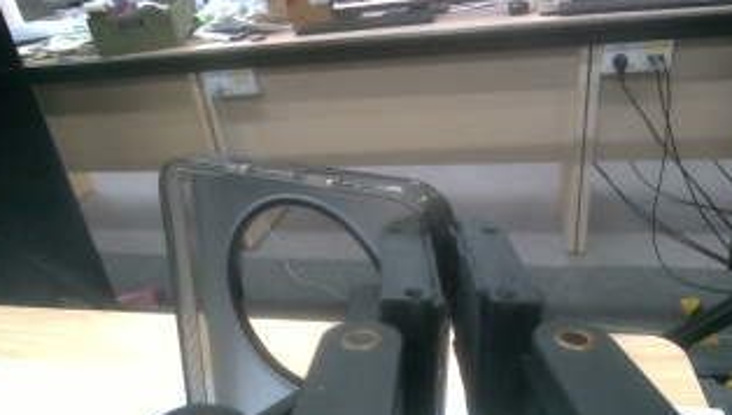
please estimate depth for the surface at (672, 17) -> 0.982 m
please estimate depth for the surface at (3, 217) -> 1.391 m
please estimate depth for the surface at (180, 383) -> 0.416 m
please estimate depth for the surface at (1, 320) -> 0.576 m
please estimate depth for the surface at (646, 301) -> 1.392 m
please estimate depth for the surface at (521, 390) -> 0.075 m
